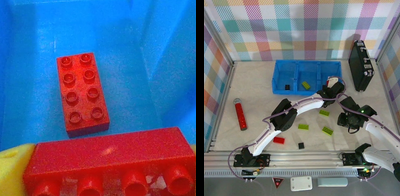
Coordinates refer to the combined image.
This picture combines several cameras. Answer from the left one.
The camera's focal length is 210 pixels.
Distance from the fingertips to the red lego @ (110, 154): 1.8 centimetres.
